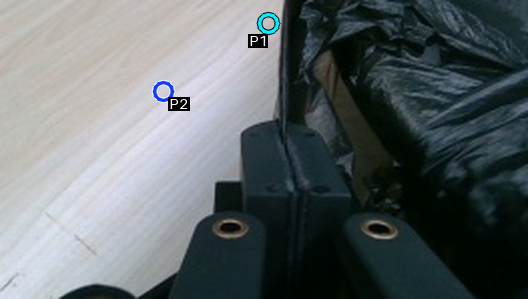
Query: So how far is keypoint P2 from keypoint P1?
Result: 12.4 centimeters
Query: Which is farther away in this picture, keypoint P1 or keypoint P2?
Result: keypoint P1
